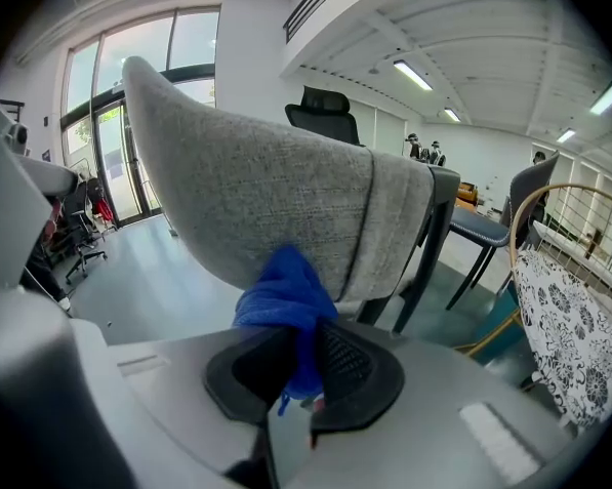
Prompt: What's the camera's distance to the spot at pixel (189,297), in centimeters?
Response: Roughly 79.3 cm.

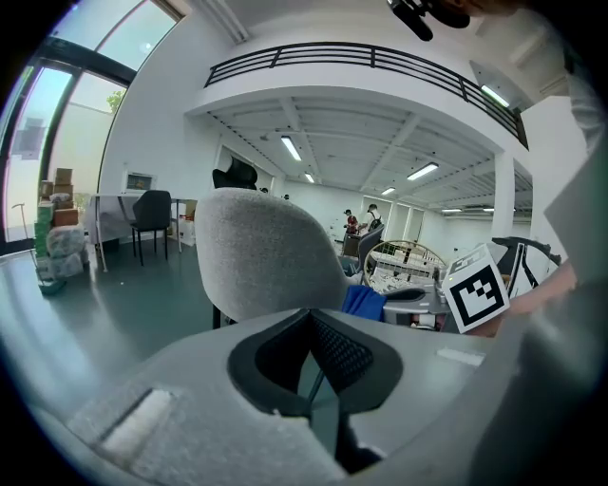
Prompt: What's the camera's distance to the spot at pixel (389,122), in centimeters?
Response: Roughly 174.1 cm.

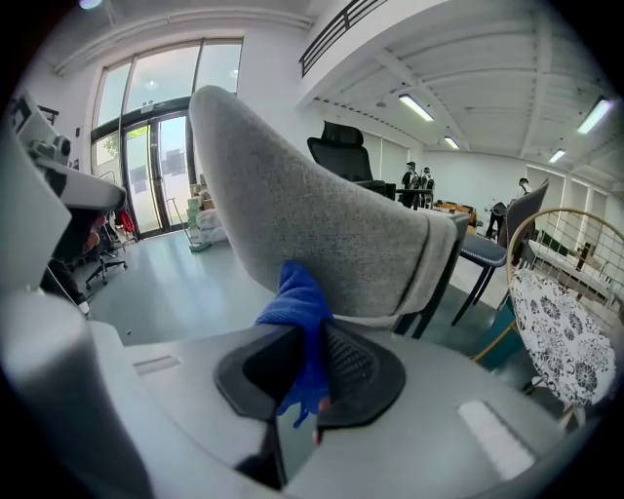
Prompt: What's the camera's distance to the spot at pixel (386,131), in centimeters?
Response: Roughly 345.7 cm.

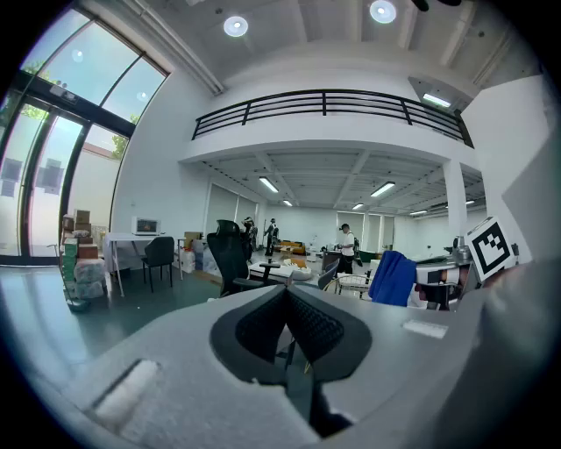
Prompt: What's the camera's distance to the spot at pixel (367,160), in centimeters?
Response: Roughly 222.7 cm.

